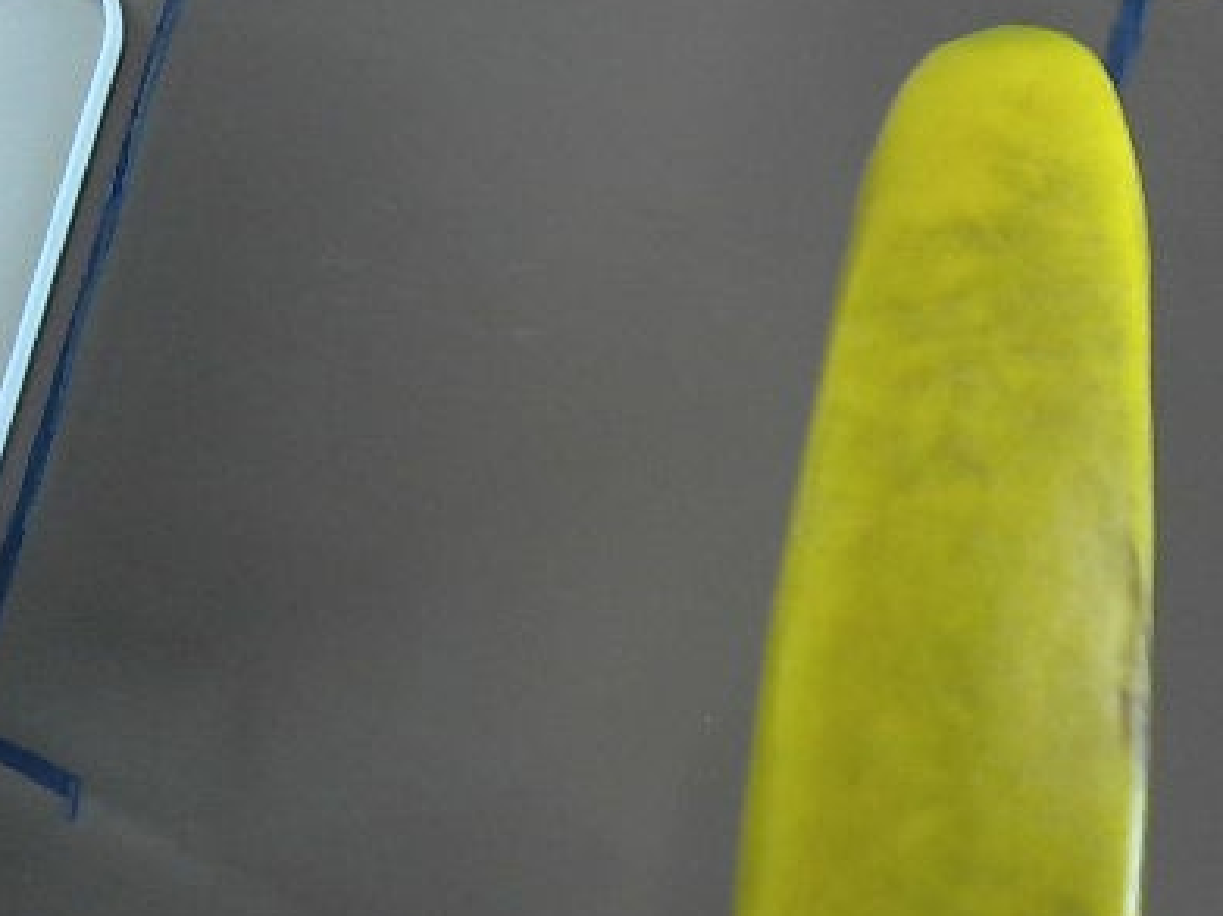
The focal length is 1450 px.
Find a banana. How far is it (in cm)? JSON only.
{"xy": [949, 742], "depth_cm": 11.7}
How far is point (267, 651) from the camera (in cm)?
55.7
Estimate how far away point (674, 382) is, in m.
0.504
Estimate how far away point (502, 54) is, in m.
0.549
